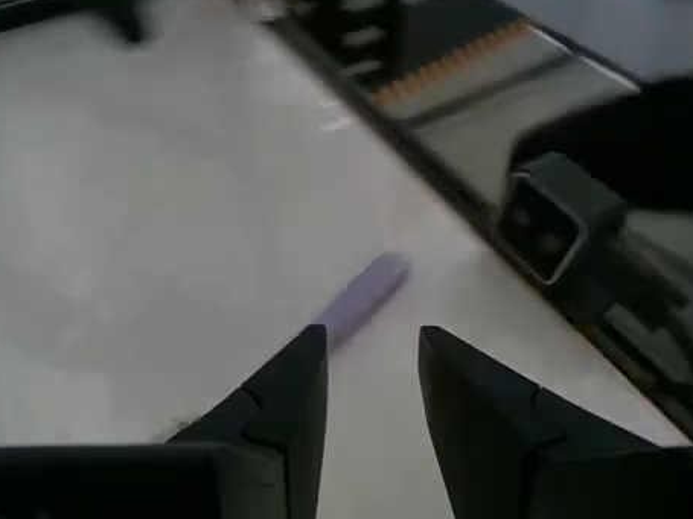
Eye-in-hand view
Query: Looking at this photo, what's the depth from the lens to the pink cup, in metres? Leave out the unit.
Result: Not in the image
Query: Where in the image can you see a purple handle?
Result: (361, 294)
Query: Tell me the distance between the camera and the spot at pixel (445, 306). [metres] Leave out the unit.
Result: 0.246
